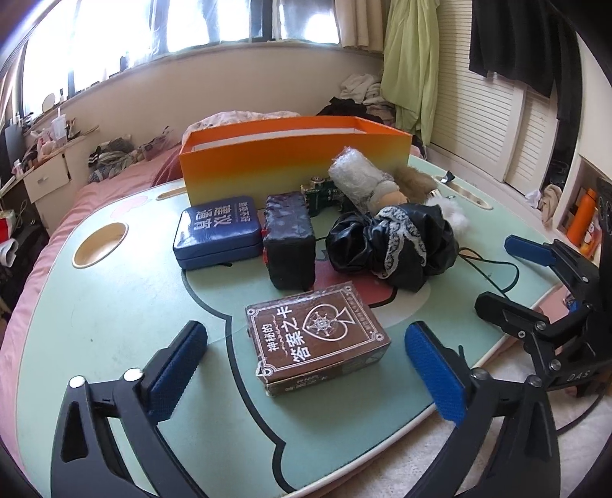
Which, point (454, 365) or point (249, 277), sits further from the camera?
point (249, 277)

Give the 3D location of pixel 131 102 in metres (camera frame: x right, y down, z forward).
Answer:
(-0.996, -0.885, 0.851)

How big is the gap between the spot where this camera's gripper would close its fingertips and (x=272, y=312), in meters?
0.032

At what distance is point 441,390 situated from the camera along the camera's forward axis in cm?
6.6

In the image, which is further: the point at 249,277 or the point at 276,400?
the point at 249,277

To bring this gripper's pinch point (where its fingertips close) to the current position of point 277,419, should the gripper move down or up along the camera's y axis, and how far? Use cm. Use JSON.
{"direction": "down", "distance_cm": 3.6}

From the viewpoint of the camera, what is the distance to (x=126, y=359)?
0.319 ft

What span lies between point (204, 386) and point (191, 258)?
8.5 centimetres

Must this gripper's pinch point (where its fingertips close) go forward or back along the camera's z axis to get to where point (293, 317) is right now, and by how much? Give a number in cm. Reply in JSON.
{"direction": "back", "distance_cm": 2.9}

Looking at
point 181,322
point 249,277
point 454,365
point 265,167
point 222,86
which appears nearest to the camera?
point 454,365

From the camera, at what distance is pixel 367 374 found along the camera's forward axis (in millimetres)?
100

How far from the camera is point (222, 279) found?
149mm

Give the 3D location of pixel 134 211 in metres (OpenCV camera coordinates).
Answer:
(-0.208, -0.055, 0.230)

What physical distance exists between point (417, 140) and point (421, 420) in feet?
4.228

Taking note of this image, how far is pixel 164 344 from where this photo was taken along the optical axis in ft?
0.357

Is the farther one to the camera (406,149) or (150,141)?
(150,141)

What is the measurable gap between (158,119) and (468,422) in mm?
1551

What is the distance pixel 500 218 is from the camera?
8.81 inches

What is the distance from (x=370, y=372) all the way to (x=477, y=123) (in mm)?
1157

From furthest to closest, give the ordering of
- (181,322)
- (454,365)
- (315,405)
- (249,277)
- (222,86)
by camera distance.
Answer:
(222,86) → (249,277) → (181,322) → (315,405) → (454,365)

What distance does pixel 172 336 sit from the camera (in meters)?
0.114

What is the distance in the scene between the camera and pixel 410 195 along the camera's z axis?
0.735 ft

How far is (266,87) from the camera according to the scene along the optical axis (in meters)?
1.092

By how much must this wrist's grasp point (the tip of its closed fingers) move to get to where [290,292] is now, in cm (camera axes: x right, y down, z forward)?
(-0.8, -1.3, 1.0)

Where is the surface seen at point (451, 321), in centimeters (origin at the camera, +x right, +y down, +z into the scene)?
(8.9, 4.0, 12.0)

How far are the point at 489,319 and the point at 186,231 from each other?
0.215 metres

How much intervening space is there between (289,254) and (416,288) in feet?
0.268
